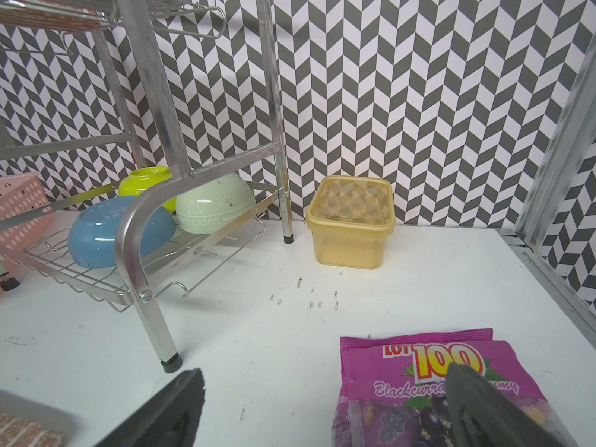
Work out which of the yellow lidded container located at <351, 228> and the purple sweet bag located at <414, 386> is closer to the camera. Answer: purple sweet bag
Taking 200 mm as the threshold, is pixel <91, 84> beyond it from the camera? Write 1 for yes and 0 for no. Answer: 1
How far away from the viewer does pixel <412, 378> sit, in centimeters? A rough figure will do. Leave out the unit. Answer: 17
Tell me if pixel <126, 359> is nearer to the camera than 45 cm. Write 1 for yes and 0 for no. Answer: 1
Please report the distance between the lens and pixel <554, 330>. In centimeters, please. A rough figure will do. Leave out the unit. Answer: 25
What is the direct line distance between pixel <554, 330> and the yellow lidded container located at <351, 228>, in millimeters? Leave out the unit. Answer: 233
